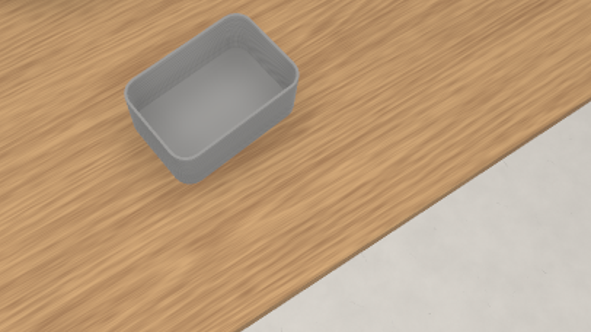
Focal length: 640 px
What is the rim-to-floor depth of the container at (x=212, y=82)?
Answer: Approximately 46 millimetres
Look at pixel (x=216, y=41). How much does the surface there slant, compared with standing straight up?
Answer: Approximately 0°
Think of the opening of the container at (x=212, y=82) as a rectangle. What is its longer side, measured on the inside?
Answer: Approximately 113 millimetres
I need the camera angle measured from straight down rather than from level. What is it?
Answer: Approximately 23°
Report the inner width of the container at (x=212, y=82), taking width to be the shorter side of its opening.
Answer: Approximately 76 millimetres
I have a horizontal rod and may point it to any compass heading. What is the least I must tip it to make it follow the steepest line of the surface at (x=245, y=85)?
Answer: Approximately 0°
